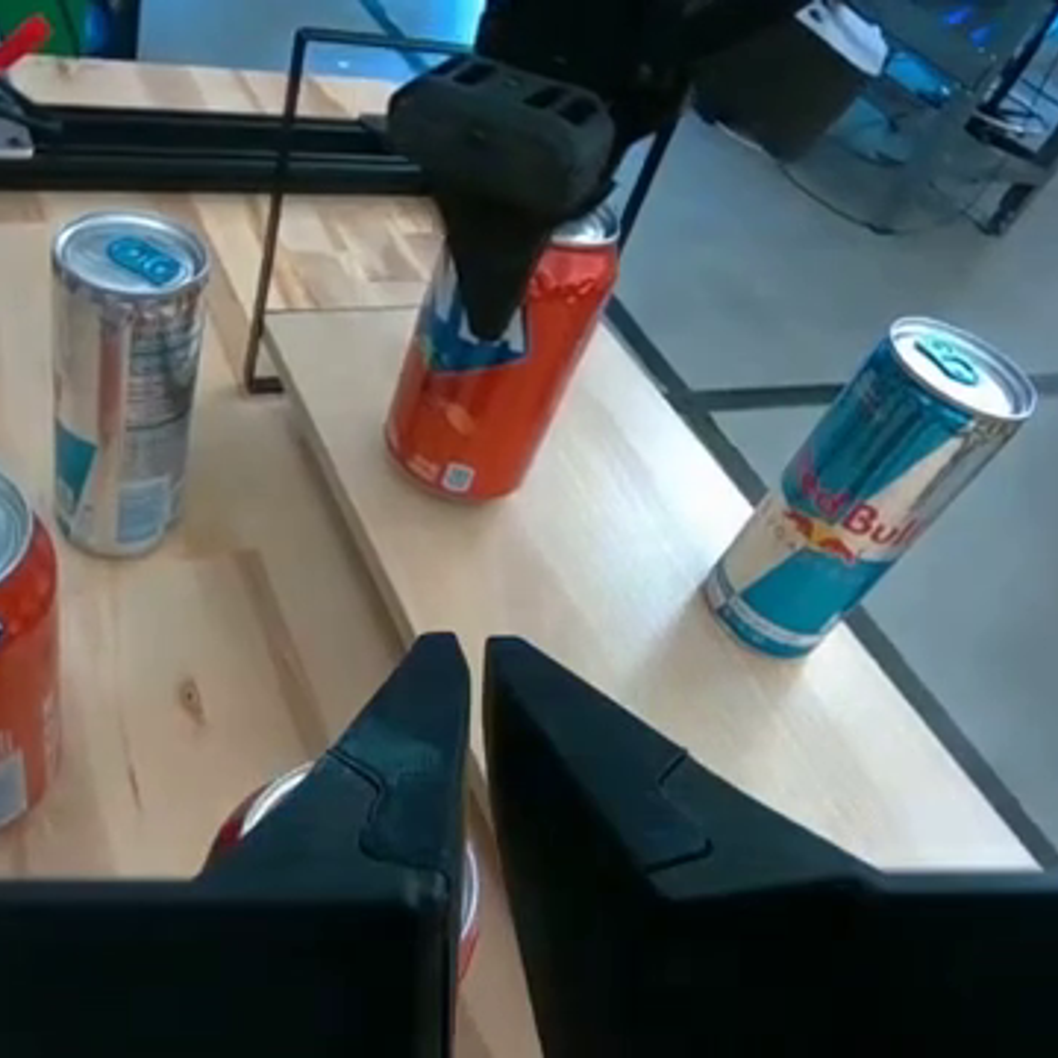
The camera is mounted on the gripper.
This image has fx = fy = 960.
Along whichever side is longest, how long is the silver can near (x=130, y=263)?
14 cm

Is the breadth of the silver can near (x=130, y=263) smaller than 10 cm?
Yes

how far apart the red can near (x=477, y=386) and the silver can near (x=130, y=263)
13 cm

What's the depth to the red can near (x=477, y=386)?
37 cm

